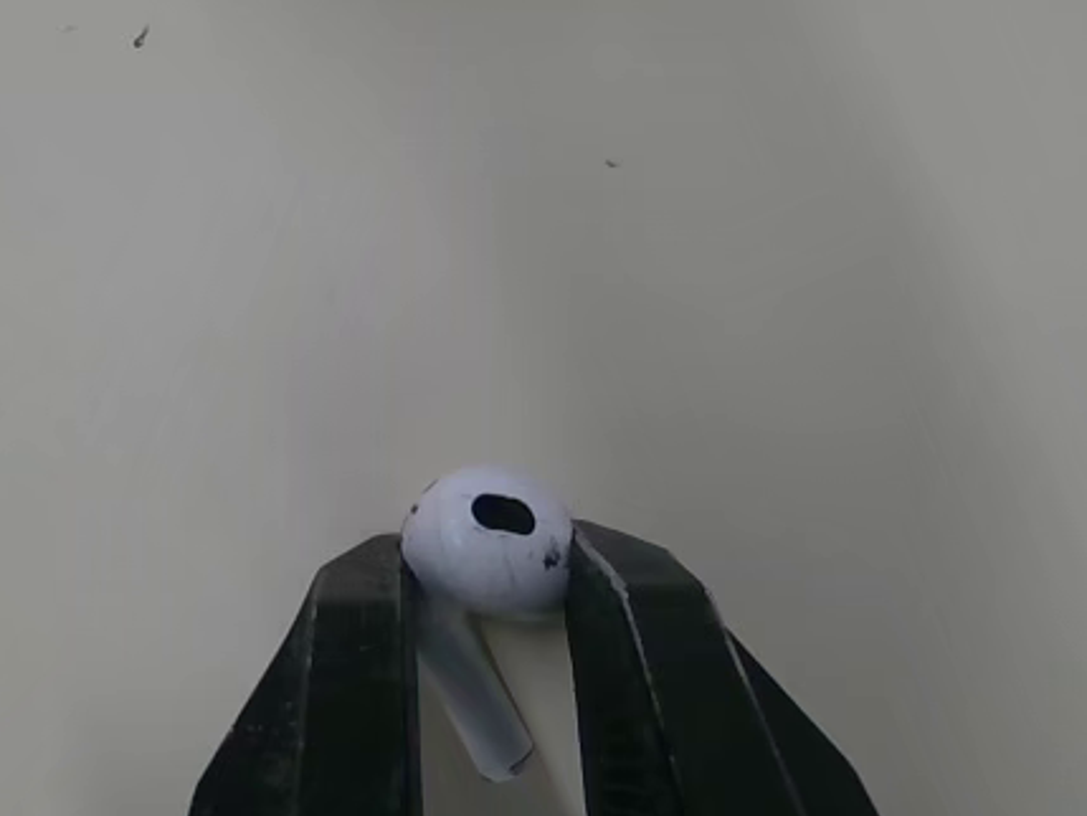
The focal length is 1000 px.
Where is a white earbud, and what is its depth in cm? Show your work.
Position in the image: (487, 535)
Endpoints: (468, 746), (493, 466)
Size in pixels = √((493 - 468)² + (746 - 466)²) = 281 px
Real size ≈ 2.7 cm
Depth = focal length × real size / size in pixels = 1000 × 2.7 / 281 = 9.6 cm
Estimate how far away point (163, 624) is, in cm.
10.4
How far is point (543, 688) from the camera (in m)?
0.10
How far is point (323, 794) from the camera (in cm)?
6.5
